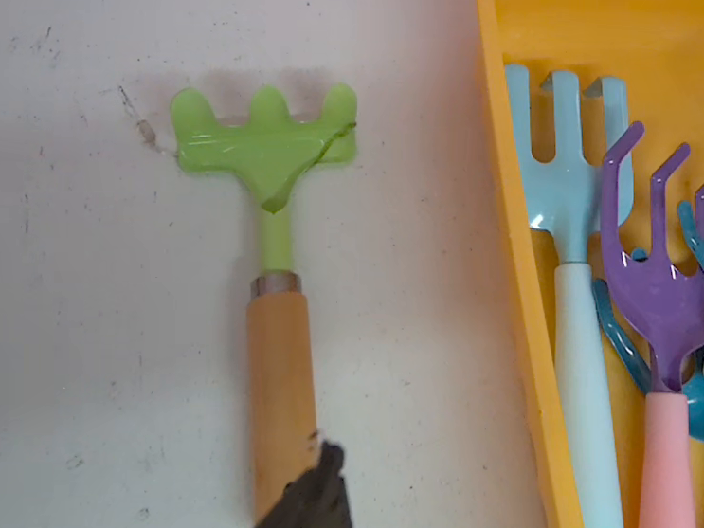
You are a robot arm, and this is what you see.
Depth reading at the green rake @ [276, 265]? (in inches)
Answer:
approximately 11.1 inches
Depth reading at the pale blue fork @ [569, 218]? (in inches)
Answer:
approximately 10.9 inches
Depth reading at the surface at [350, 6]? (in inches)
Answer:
approximately 13.2 inches
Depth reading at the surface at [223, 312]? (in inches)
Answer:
approximately 11.4 inches
